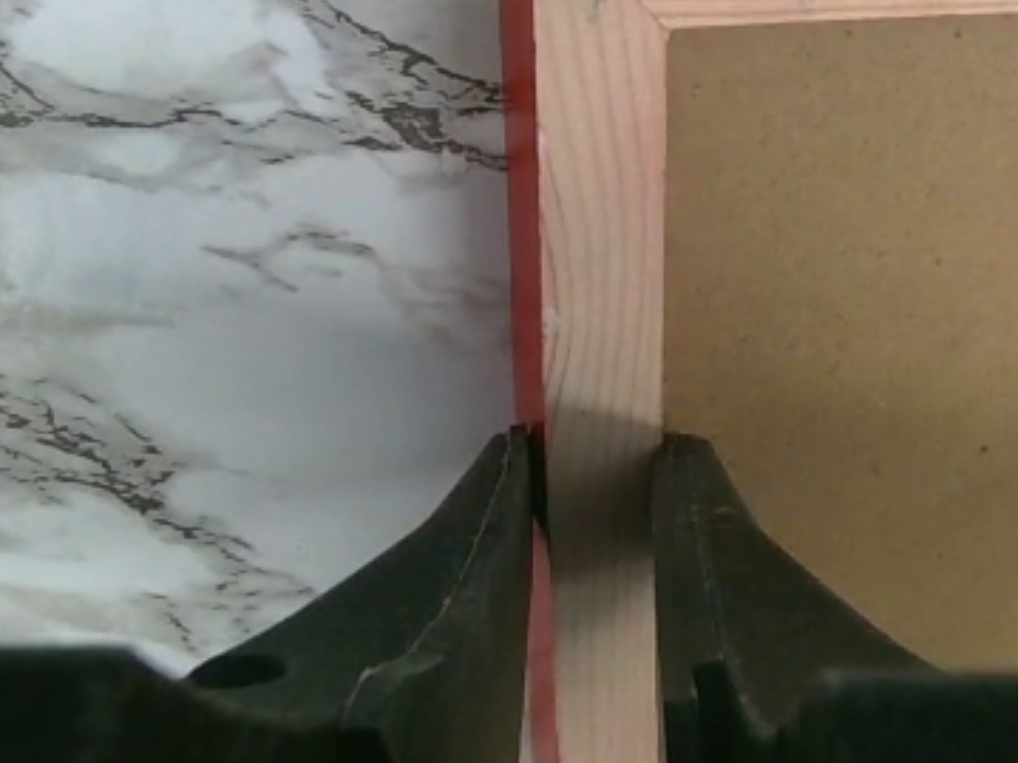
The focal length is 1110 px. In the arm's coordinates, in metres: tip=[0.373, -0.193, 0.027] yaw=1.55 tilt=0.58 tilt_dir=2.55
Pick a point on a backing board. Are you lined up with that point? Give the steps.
Backing board: pixel (991, 364)
Going straight down, the gripper lands at: (580, 425)
Offset right in the picture: about 0.062 m
Offset up in the picture: about 0.005 m
Picture right, in the arm's axes = (cos(yaw), sin(yaw)) = (cos(1.55), sin(1.55)) = (0.021, 1.000)
Picture up, in the arm's axes = (-sin(yaw), cos(yaw)) = (-1.000, 0.021)
Move = offset right * picture right + offset up * picture up = 0.062 * (0.021, 1.000) + 0.005 * (-1.000, 0.021) = (-0.004, 0.062) m
New position = tip + move = (0.373, -0.193) + (-0.004, 0.062) = (0.369, -0.131) m
Length of the move = sqrt((-0.004)^2 + 0.062^2) = 0.062 m
Lined up (within 0.02 m)? 0.062 >= 0.02, so no
